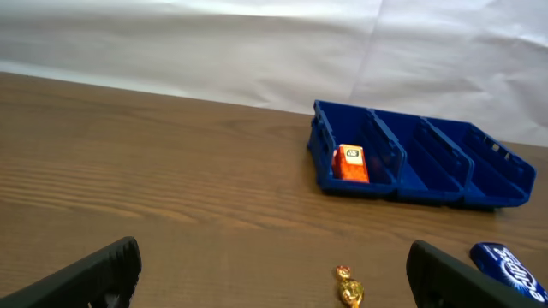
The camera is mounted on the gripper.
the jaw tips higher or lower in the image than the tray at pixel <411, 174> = lower
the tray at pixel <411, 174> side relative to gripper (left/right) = right
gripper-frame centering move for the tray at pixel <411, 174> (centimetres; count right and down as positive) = (22.1, 16.6)
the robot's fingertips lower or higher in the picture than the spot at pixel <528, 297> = higher
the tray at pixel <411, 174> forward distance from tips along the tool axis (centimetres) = 34.8
